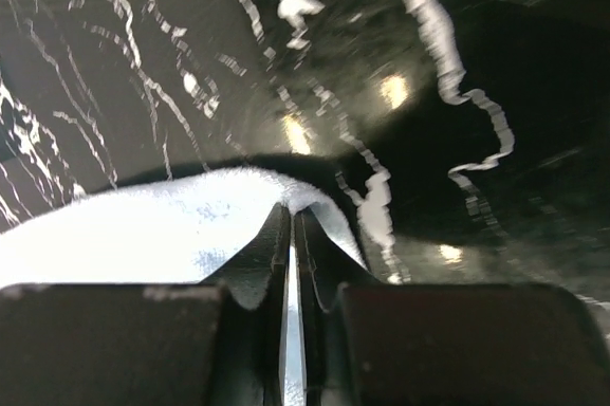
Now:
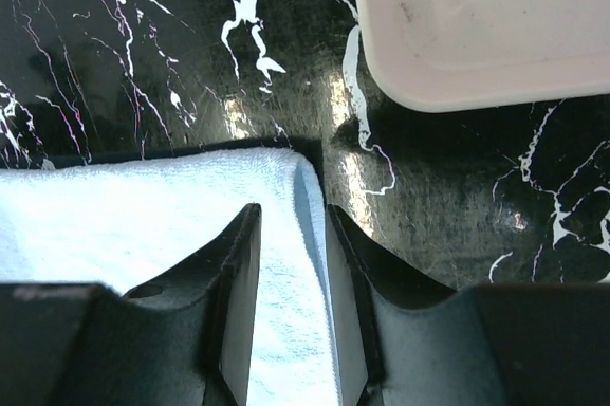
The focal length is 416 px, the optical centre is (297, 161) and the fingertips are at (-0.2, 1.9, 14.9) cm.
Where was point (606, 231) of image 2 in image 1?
out of view
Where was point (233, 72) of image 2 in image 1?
[251, 30]
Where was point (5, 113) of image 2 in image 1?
[32, 139]
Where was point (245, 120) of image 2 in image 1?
[277, 93]
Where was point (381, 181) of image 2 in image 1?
[487, 147]
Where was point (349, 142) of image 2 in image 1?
[428, 94]
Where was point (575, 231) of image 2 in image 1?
out of view
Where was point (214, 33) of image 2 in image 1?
out of view
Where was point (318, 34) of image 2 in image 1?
out of view
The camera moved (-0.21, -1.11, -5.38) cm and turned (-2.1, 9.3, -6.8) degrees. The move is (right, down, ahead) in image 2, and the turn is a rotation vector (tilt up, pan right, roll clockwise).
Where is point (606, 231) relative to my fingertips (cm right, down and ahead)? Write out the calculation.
Match in image 1: out of view, so can't triangulate
Depth by eye ~ 13.9 cm
Right of the camera ~ 10.5 cm
Down from the camera ~ 2.4 cm
Offset = (right, down, depth) - fingertips = (10.5, 2.4, 13.9) - (-0.2, 1.9, 14.9) = (10.7, 0.5, -1.0) cm
Between the fingers? no
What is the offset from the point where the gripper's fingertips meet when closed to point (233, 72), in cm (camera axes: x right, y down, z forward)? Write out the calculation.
Match in image 1: (251, 30)
Lens distortion: small
Without the rotation = (251, 30) rotated by (2.1, -9.3, 6.8) degrees = (198, 0)
Parallax in y = 0 - 72 = -72 px
Pixels from centre = 0 - 161 = -161 px
Depth = (focal length * move down - pixels from centre * move ahead) / parallax = (416 * (-1.11) - (-161) * (-5.38)) / (-72) = (-461.76 - 866.18) / (-72) = -1327.94 / (-72) = 18.4 cm
Right of the camera = (x - centre x) * depth / focal length = (233 - 297) * 18.4 / 416 = -2.8 cm
Down from the camera = (y - centre y) * depth / focal length = (72 - 161) * 18.4 / 416 = -3.9 cm
Offset = (right, down, depth) - fingertips = (-2.8, -3.9, 18.4) - (-0.2, 1.9, 14.9) = (-2.6, -5.8, 3.5) cm
Between the fingers? no
